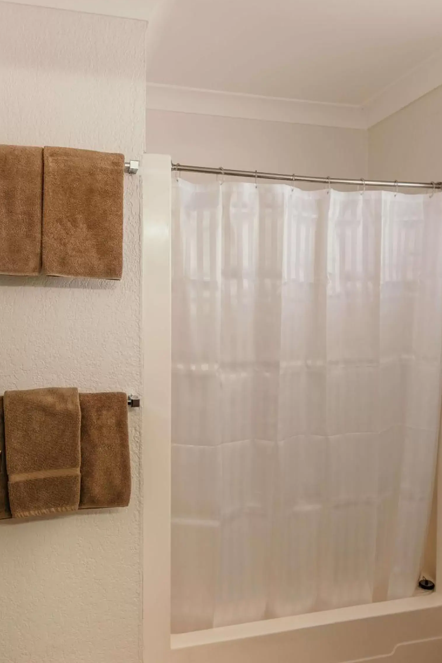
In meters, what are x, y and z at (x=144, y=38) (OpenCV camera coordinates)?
(-0.24, -0.91, 1.88)

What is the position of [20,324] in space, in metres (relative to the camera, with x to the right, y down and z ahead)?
(-0.58, -0.02, 1.80)

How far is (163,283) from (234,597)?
1080 mm

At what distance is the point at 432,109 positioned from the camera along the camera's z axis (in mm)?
2421

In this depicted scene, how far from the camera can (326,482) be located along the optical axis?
2112 mm

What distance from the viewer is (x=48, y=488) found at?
5.62 ft

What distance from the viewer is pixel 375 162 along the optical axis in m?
2.93

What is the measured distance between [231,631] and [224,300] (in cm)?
109

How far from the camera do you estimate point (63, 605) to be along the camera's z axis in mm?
1857

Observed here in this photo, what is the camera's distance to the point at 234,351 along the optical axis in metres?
2.00

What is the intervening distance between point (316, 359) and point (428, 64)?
4.24 feet

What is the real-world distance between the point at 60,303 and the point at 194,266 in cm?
42

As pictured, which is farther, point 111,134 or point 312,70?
point 312,70

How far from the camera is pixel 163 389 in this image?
1.91m

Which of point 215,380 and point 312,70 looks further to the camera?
point 312,70

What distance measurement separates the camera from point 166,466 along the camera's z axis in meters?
1.92

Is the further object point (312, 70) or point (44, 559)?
point (312, 70)

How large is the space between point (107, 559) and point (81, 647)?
0.87ft

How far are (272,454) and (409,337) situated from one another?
2.12 ft

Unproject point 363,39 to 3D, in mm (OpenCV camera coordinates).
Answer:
(519, -1062, 2183)

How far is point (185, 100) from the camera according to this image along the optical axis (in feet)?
9.07
